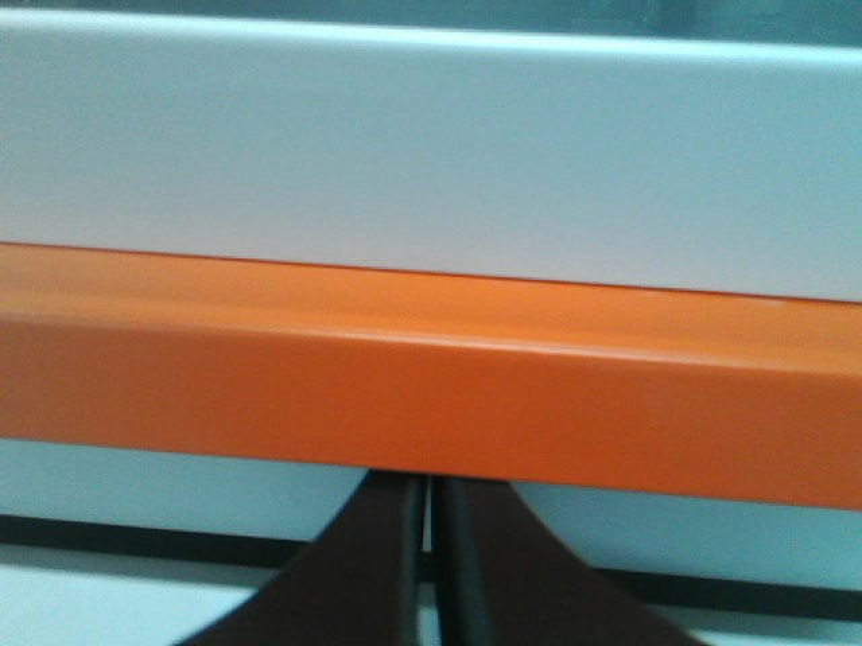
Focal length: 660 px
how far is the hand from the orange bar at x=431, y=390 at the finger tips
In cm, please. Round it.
4cm
